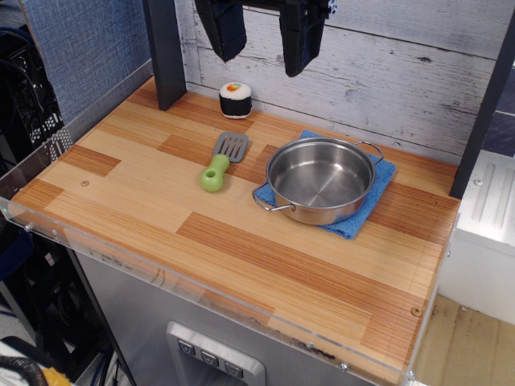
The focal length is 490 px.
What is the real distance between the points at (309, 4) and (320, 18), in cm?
2.0
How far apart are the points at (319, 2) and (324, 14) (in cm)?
0.8
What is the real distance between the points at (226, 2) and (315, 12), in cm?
6.4
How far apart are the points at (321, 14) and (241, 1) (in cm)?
5.6
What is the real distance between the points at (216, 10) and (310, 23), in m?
0.067
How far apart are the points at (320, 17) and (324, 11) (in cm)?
0.4
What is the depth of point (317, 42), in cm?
30.6
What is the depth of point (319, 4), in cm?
27.0
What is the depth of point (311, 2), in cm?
27.2
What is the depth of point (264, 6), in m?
0.293
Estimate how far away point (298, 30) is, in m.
0.278
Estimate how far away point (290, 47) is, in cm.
29.1
